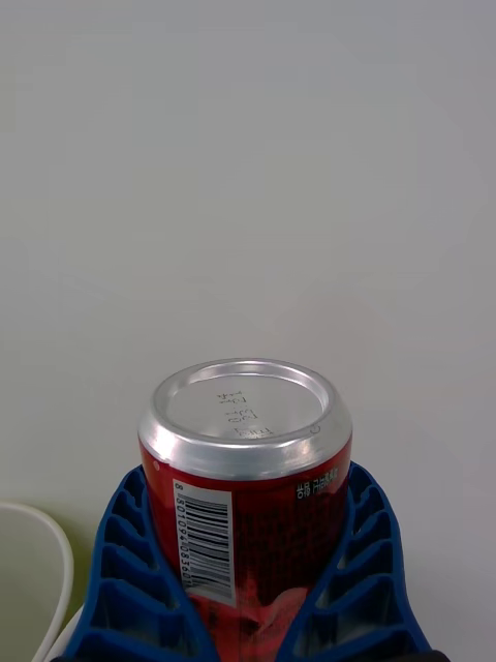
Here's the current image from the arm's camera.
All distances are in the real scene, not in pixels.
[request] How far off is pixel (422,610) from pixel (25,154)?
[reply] About 407 millimeters.
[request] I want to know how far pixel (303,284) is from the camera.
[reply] Pixel (303,284) sits about 223 millimeters away.
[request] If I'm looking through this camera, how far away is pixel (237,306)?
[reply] It's roughly 237 millimeters from the lens.
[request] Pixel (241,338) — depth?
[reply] About 243 millimeters from the camera.
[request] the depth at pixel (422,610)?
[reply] It's 297 millimeters away.
